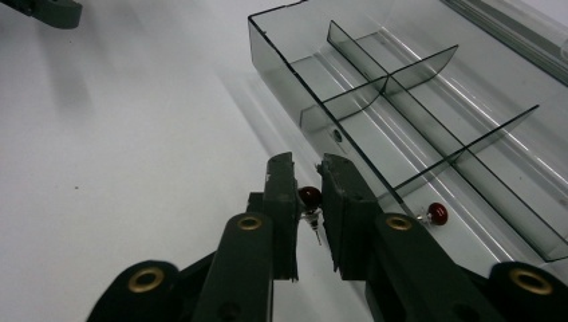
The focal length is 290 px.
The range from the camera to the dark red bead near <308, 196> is ten centimetres.
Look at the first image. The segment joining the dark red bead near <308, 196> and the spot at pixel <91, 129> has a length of fifteen centimetres.
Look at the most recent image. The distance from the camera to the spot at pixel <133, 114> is eighteen centimetres.
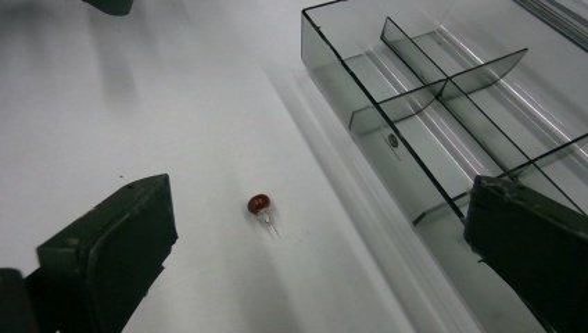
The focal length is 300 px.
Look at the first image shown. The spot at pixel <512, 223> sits fourteen centimetres from the camera.
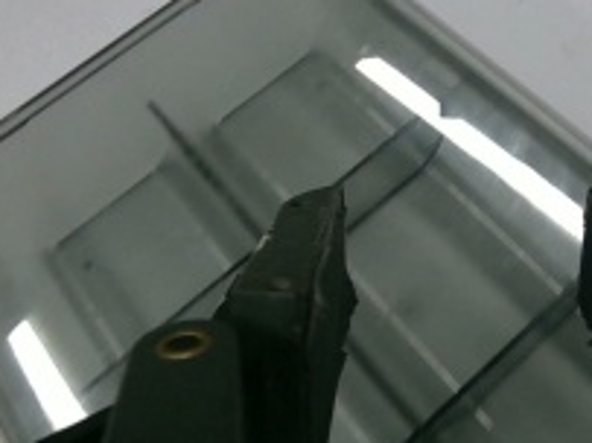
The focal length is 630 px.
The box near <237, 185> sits twenty centimetres from the camera.
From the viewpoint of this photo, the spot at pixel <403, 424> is sixteen centimetres away.
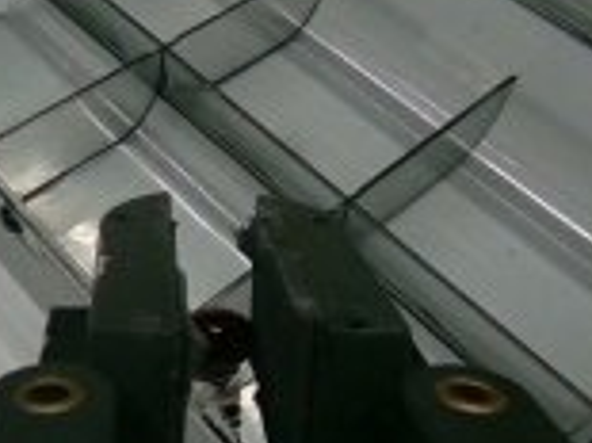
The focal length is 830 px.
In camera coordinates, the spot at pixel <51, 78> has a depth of twenty-two centimetres.
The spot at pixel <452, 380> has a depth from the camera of eight centimetres.
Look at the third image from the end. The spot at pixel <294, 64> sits twenty-one centimetres from the camera.
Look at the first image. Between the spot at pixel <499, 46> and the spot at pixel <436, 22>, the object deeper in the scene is the spot at pixel <436, 22>.
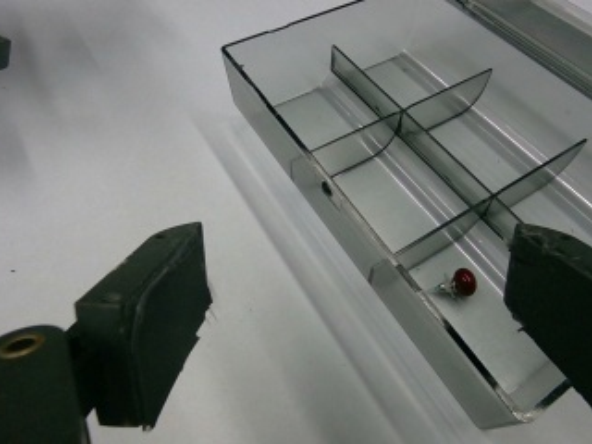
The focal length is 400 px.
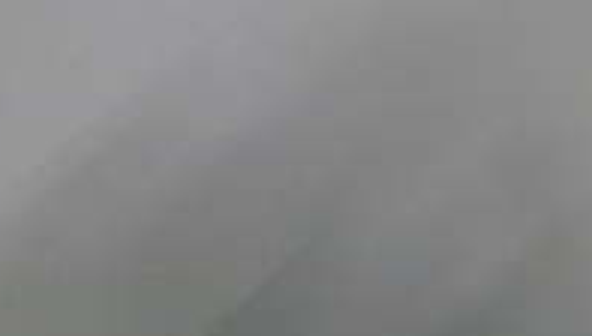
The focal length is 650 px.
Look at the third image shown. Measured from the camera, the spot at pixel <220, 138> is twenty-one centimetres away.
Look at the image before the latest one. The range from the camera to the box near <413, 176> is nineteen centimetres.
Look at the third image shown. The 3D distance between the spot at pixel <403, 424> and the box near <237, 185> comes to nine centimetres.
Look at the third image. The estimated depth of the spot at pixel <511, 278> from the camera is sixteen centimetres.
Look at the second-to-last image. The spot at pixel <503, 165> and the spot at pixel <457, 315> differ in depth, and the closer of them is the spot at pixel <457, 315>.
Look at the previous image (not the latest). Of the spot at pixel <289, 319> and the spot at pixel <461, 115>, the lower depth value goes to the spot at pixel <289, 319>.
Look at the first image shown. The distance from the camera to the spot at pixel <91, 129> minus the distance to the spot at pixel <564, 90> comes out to three centimetres.
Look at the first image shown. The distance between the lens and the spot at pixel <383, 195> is eleven centimetres.
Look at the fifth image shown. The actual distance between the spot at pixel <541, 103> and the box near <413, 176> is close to seven centimetres.
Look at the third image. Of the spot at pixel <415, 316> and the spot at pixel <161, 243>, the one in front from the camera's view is the spot at pixel <415, 316>.
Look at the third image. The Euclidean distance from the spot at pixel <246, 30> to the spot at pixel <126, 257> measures nine centimetres.
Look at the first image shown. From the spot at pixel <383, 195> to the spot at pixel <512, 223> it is eight centimetres.
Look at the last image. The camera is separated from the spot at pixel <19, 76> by sixteen centimetres.
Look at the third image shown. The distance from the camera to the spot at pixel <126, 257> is twenty centimetres.
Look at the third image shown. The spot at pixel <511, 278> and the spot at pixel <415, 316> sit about three centimetres from each other.
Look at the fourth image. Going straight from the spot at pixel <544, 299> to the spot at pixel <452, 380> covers thirteen centimetres.
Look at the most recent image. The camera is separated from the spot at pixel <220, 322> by thirteen centimetres.
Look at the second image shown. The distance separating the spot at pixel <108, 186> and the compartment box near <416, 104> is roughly eighteen centimetres.
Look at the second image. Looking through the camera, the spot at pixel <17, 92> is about nineteen centimetres away.
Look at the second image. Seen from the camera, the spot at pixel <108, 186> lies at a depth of sixteen centimetres.
